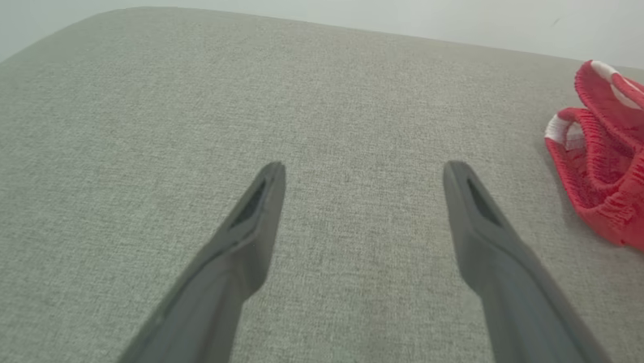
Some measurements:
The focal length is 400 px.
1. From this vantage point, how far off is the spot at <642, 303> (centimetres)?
It's 18.4 centimeters away.
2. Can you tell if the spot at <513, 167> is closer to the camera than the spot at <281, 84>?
yes
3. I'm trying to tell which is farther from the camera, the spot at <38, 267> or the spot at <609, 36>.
The more distant is the spot at <609, 36>.
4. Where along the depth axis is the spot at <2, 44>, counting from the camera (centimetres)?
That's 71.9 centimeters.
